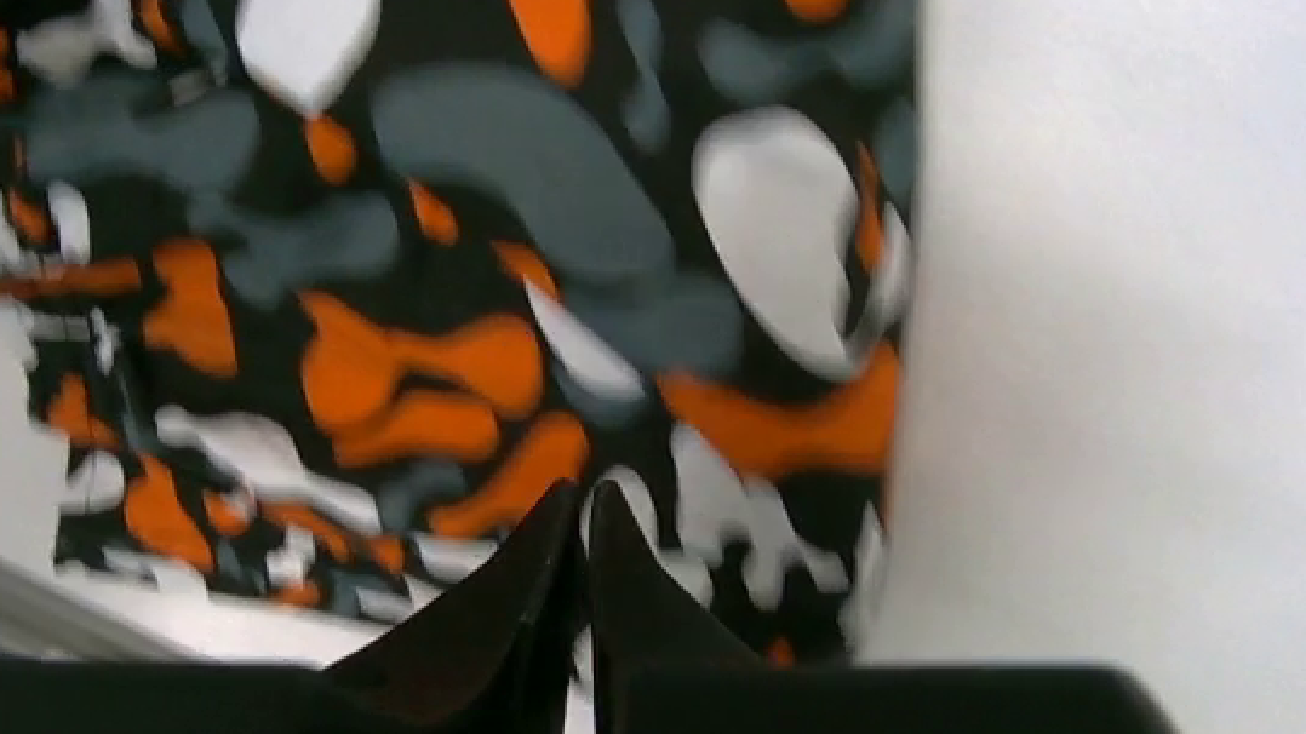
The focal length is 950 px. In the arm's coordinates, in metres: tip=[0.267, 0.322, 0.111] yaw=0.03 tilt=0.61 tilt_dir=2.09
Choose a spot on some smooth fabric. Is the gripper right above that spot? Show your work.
Smooth fabric: pixel (502, 211)
Going straight down, the gripper lands at: (715, 333)
Offset right in the image ≈ -0.052 m
Offset up in the image ≈ 0.028 m
Image right, in the arm's axes = (cos(yaw), sin(yaw)) = (cos(0.03), sin(0.03)) = (1.000, 0.030)
Image up, in the arm's axes = (-sin(yaw), cos(yaw)) = (-0.030, 1.000)
Move = offset right * image right + offset up * image up = -0.052 * (1.000, 0.030) + 0.028 * (-0.030, 1.000) = (-0.053, 0.026) m
Goal = tip + move = (0.267, 0.322) + (-0.053, 0.026) = (0.214, 0.348) m
Length of the move = sqrt((-0.053)^2 + 0.026^2) = 0.059 m
Lined up (within 0.02 m)? 0.059 >= 0.02, so no
